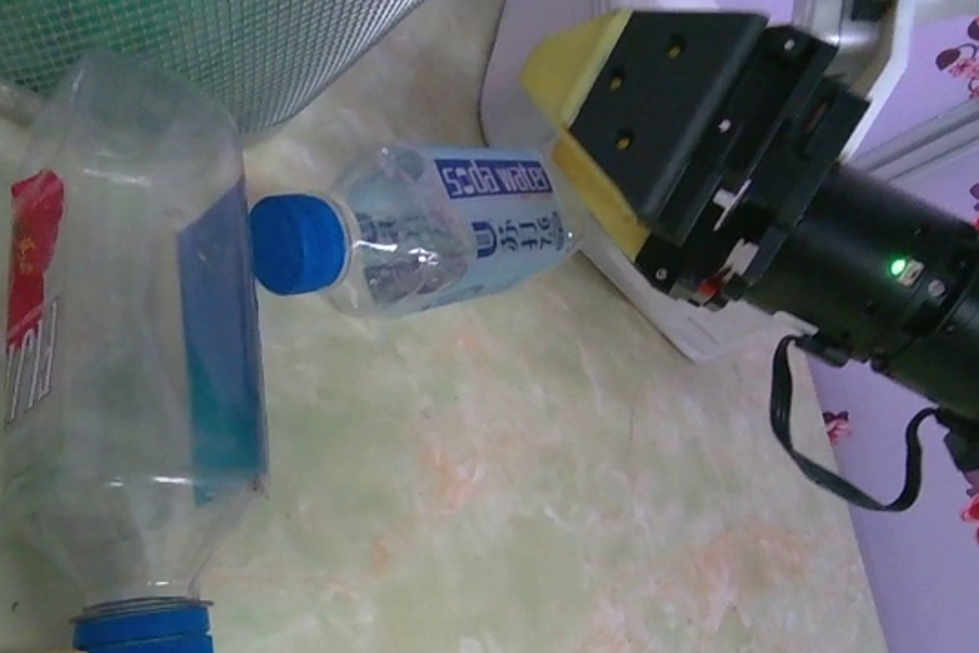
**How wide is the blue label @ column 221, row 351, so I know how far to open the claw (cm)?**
The physical width of the blue label @ column 221, row 351 comes out to 2.0 centimeters.

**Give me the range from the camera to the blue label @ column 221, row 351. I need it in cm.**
The camera is separated from the blue label @ column 221, row 351 by 18.1 centimeters.

